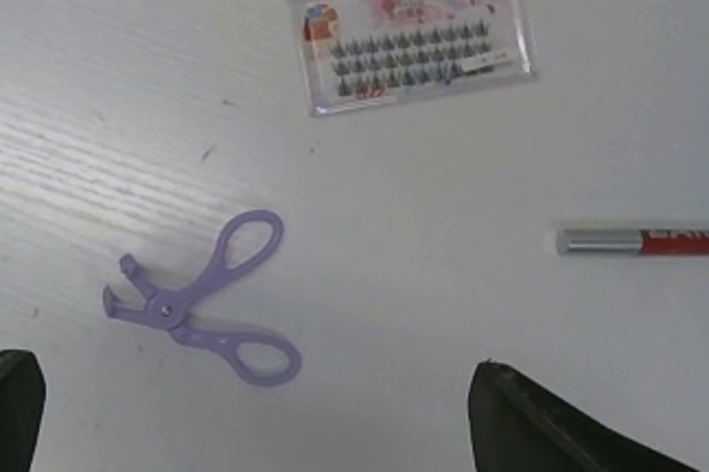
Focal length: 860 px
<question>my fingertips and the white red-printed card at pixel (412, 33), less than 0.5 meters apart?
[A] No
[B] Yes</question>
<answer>[B]</answer>
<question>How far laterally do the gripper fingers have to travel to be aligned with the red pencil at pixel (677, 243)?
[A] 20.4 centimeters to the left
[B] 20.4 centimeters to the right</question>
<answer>[B]</answer>
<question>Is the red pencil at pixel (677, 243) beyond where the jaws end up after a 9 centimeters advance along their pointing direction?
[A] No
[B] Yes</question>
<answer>[B]</answer>
